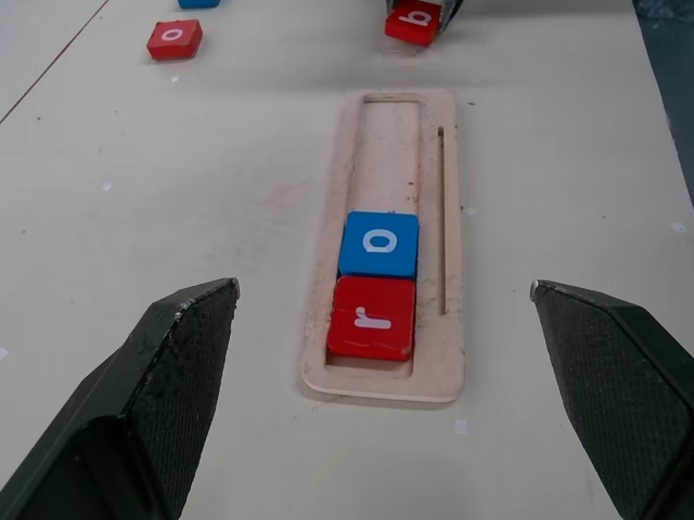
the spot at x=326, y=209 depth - 0.20 metres.
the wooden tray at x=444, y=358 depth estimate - 0.15 metres.
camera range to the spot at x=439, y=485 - 0.14 metres.
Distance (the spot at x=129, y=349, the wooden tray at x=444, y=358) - 0.11 metres.
